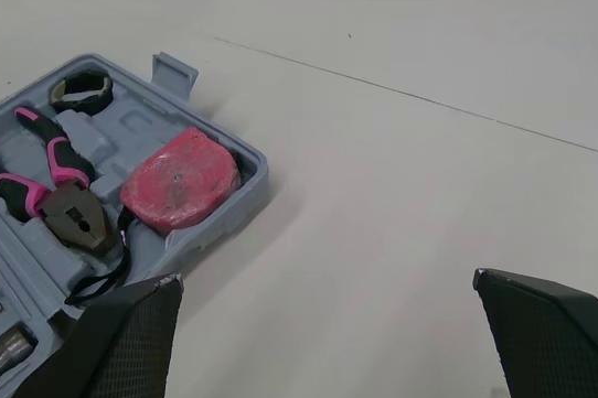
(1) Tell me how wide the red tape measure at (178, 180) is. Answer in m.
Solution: roughly 0.057 m
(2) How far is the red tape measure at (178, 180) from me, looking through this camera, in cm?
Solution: roughly 22.0 cm
